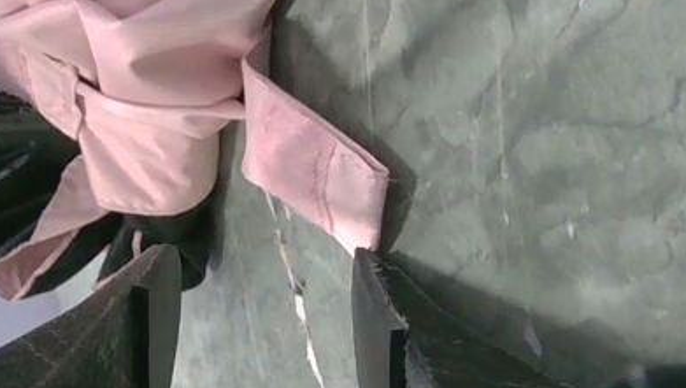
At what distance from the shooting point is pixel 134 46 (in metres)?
0.140

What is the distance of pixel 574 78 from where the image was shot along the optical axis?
99 millimetres

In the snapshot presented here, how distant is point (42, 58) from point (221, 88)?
0.144ft

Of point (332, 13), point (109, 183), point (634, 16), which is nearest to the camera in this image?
point (634, 16)

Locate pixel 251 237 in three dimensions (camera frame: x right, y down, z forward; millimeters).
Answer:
(-25, 12, 209)

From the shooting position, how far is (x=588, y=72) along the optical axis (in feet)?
0.317

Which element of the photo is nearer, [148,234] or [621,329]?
[621,329]

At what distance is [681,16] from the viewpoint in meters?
0.084

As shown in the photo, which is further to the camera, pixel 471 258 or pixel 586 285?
pixel 471 258

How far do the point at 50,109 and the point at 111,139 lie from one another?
0.018 metres

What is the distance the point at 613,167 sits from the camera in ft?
0.317

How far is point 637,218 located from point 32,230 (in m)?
0.169

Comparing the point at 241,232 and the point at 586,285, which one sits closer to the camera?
the point at 586,285

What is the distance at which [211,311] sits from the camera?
0.257 meters

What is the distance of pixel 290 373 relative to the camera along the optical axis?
0.677 feet

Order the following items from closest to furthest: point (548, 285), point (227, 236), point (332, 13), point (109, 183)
point (548, 285) → point (332, 13) → point (109, 183) → point (227, 236)

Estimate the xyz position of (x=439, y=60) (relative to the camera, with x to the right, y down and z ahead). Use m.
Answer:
(0.015, -0.021, 0.122)

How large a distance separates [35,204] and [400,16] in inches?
5.20

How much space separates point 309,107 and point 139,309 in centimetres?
6.6

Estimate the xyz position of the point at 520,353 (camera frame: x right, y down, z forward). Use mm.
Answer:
(27, 25, 121)

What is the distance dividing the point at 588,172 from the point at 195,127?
4.04 inches

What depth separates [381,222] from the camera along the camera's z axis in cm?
14.4

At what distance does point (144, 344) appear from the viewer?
112 millimetres
